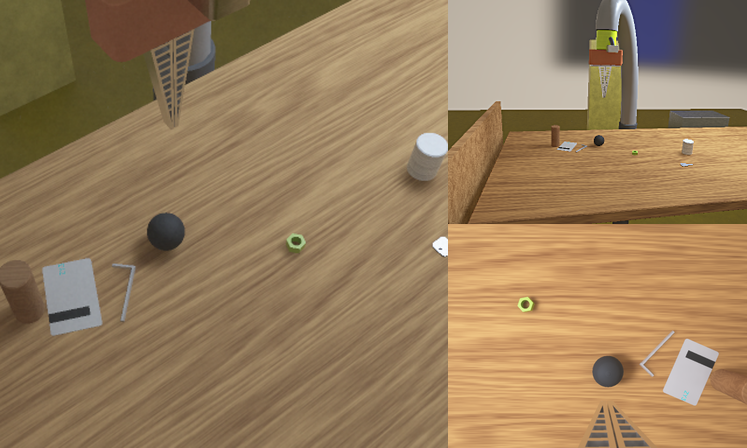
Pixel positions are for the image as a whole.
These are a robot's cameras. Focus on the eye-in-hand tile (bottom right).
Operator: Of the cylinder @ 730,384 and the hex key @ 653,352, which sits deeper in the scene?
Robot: The hex key.
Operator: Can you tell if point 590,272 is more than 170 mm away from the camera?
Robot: Yes.
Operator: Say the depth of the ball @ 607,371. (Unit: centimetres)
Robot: 31.4 cm.
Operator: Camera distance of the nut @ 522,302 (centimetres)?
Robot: 34.6 cm.
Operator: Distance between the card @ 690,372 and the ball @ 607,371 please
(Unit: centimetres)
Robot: 13.1 cm.
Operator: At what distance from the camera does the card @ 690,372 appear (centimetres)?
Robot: 35.7 cm.
